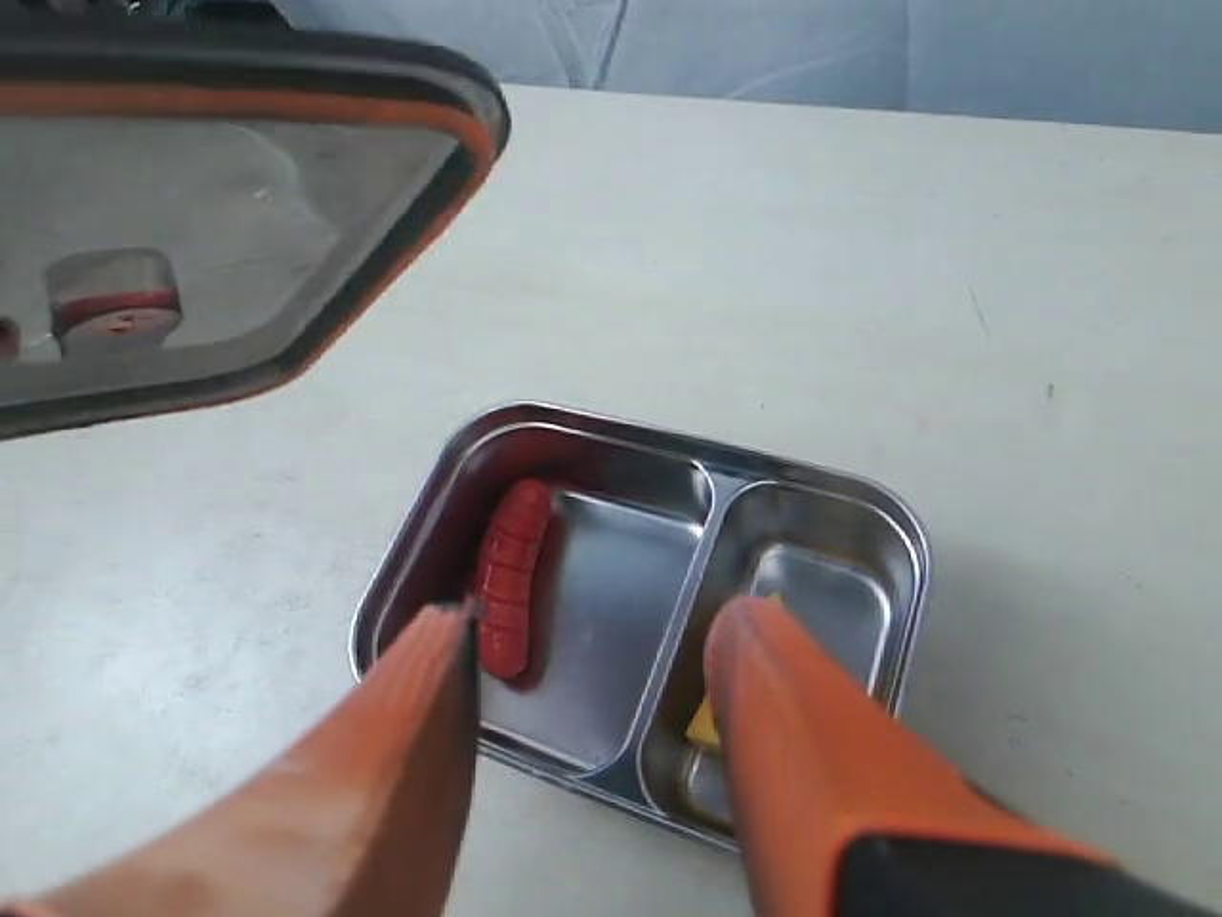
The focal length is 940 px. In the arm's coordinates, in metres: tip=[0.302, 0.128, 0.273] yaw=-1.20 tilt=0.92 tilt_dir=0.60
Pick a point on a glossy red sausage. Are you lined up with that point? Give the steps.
Glossy red sausage: pixel (516, 533)
Going straight down, the gripper lands at: (804, 876)
Gap right in the image ≈ -0.117 m
Gap up in the image ≈ 0.144 m
Image right, in the arm's axes = (cos(yaw), sin(yaw)) = (cos(-1.20), sin(-1.20)) = (0.362, -0.932)
Image up, in the arm's axes = (-sin(yaw), cos(yaw)) = (0.932, 0.362)
Move = gap right × image right + gap up × image up = -0.117 × (0.362, -0.932) + 0.144 × (0.932, 0.362) = (0.092, 0.161) m
Target = tip + move = (0.302, 0.128) + (0.092, 0.161) = (0.394, 0.289) m
Length of the move = √(0.092² + 0.161²) = 0.185 m
Lined up (within 0.02 m)? 0.185 ≥ 0.02, so no
